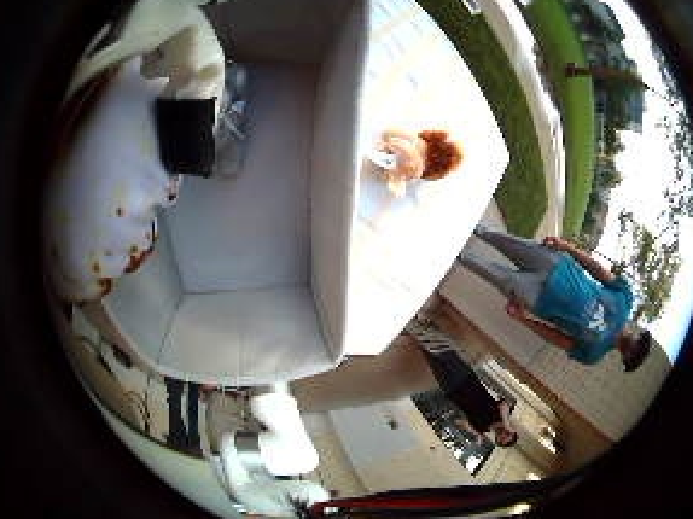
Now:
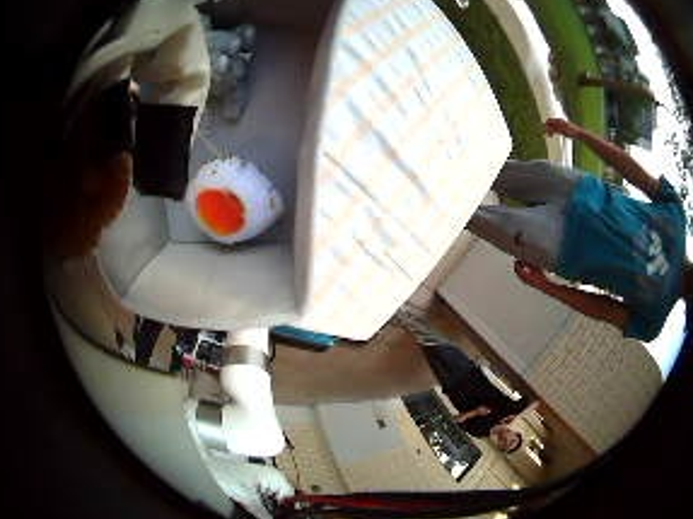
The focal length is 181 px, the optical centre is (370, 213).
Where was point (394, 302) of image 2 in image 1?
[403, 322]
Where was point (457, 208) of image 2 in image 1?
[459, 227]
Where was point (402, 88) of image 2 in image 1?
[406, 116]
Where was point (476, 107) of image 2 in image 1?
[477, 126]
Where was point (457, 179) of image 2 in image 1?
[459, 200]
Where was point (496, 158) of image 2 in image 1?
[494, 174]
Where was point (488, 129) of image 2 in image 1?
[488, 149]
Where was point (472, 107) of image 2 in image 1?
[472, 127]
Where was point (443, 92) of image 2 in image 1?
[445, 117]
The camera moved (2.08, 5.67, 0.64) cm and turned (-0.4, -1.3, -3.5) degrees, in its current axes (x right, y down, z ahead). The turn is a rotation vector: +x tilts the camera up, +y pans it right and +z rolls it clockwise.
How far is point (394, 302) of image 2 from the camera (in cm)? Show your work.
Same point in image 1: (403, 322)
Lens distortion: too large to triangulate
Depth ~ 43.2 cm
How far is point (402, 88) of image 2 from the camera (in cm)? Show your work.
Same point in image 1: (406, 116)
Lens distortion: too large to triangulate
Depth ~ 26.5 cm
